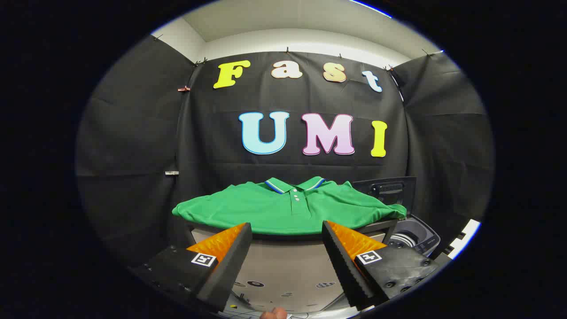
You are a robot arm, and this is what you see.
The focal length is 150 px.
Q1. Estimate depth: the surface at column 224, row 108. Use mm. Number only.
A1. 861

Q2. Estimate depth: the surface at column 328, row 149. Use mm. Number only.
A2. 919

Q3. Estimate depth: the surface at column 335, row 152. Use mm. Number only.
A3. 920

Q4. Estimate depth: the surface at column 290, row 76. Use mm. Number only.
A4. 886

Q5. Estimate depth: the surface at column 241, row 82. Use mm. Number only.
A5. 857

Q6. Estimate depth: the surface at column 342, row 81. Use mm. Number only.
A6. 896

